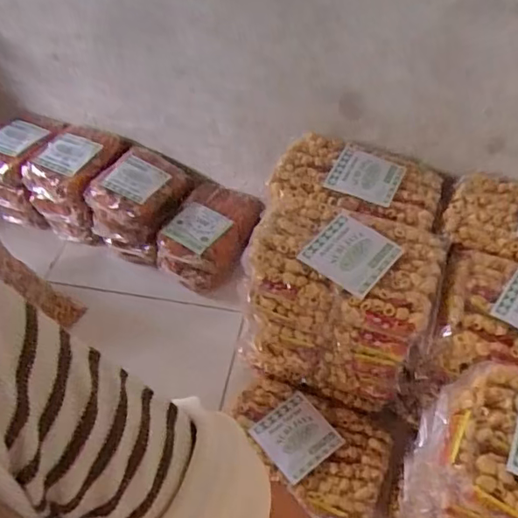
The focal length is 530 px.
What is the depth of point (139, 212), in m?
0.991
